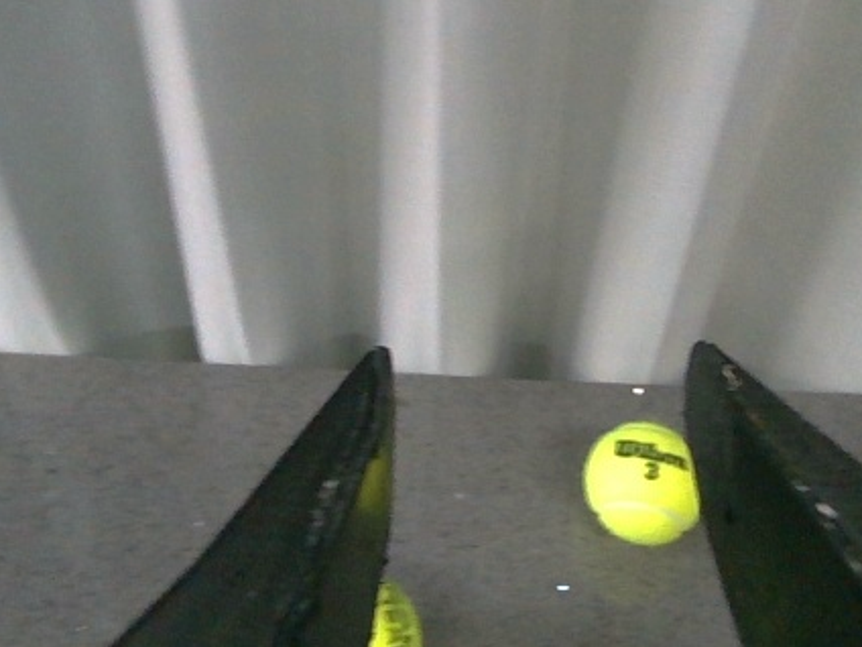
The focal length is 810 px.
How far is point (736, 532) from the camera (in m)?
0.086
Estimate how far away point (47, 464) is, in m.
0.511
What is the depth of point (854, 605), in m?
0.066
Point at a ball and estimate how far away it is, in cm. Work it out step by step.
Pixel: (641, 483)
Endpoints: (641, 422), (641, 544)
Size in the image = 544 − 422 = 122 px
Real size ≈ 7.0 cm
Distance from the camera = focal length × real size ÷ size in the image = 810 × 7.0 ÷ 122 = 46.5 cm
